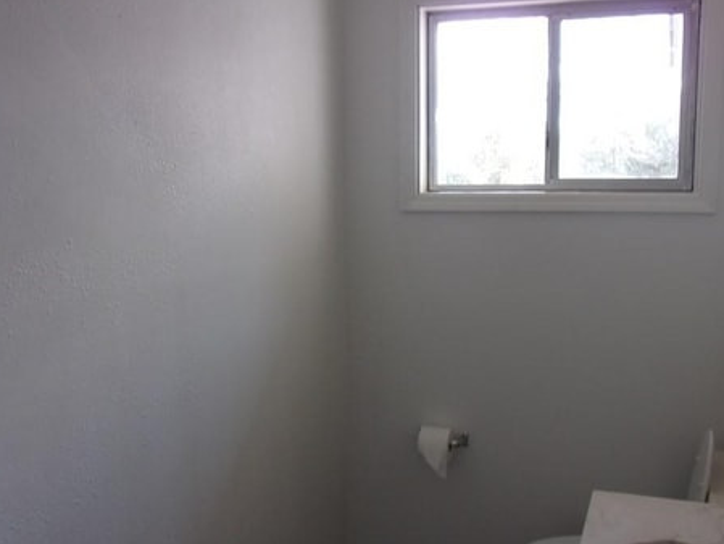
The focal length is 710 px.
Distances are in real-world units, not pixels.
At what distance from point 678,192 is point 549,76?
2.03 feet

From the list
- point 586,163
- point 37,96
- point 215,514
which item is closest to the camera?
point 37,96

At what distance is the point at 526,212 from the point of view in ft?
8.08

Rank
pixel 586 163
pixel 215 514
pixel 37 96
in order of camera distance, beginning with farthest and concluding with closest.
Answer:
1. pixel 586 163
2. pixel 215 514
3. pixel 37 96

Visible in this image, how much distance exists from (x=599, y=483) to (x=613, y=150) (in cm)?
119

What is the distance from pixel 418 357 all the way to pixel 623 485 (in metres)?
0.87

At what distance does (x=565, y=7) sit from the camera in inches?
96.9

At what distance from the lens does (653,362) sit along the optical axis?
2.36 meters

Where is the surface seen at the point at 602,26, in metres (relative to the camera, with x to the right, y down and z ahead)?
(0.84, -0.86, 2.44)

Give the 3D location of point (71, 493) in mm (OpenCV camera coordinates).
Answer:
(-594, 456, 1500)

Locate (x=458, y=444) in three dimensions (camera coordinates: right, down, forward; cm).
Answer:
(36, 65, 261)

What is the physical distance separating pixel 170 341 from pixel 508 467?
1.42 meters

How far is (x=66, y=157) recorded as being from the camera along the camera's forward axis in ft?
4.78

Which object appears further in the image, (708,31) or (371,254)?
(371,254)

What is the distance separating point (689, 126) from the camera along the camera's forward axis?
2.34m

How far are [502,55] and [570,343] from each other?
1.08 meters

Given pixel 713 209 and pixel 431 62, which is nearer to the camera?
pixel 713 209

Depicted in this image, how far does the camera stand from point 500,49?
8.52ft

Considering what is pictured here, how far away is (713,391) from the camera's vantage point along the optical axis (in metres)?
2.30

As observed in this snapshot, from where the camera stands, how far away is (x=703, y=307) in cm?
228

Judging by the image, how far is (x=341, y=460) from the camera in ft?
9.05

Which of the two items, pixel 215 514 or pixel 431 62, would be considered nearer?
pixel 215 514

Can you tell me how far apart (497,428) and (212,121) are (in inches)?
58.7
